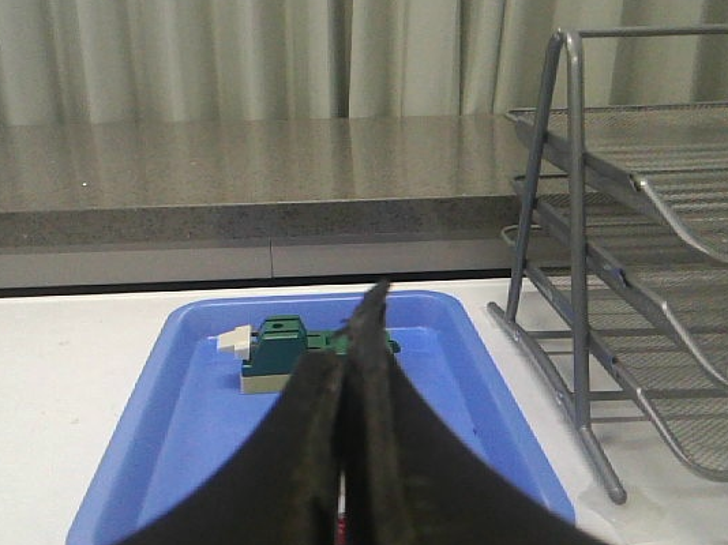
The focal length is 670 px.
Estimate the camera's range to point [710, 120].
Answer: Approximately 64.7 centimeters.
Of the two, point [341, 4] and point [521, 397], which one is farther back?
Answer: Point [341, 4] is further away.
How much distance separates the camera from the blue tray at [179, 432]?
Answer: Close to 47.5 centimeters.
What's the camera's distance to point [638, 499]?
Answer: I'd estimate 41.8 centimeters.
